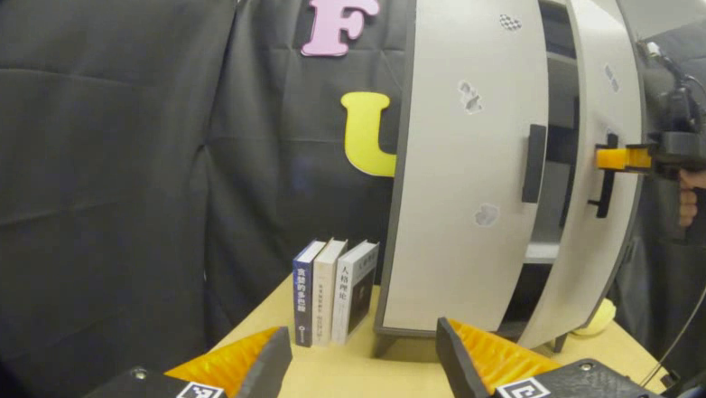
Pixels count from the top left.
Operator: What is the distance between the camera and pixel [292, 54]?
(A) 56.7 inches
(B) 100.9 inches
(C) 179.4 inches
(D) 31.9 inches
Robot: D
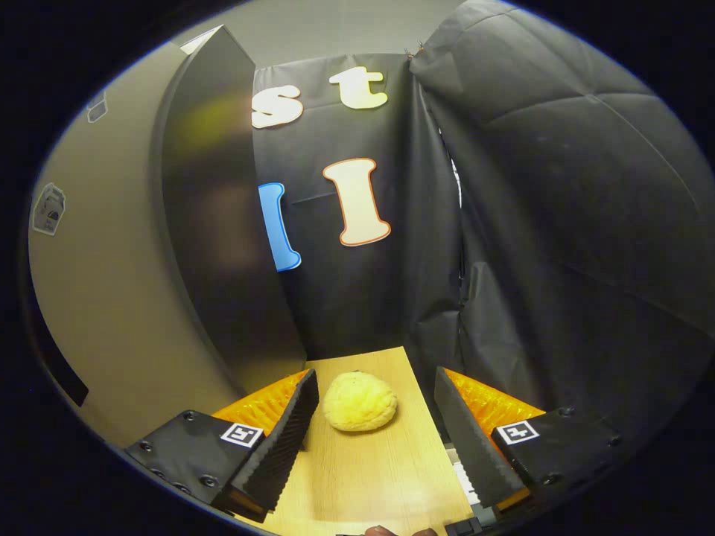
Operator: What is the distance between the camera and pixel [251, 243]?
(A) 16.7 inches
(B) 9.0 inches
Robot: A
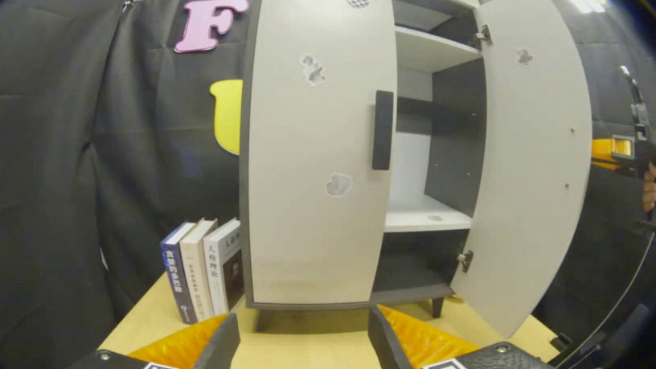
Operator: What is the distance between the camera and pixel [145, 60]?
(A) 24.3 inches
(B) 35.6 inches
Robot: A
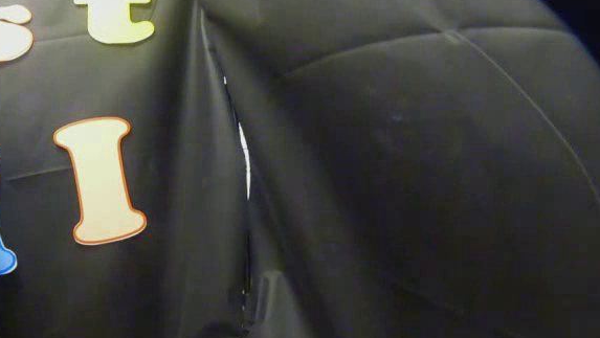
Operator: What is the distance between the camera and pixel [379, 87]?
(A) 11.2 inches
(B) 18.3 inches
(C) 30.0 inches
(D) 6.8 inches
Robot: B
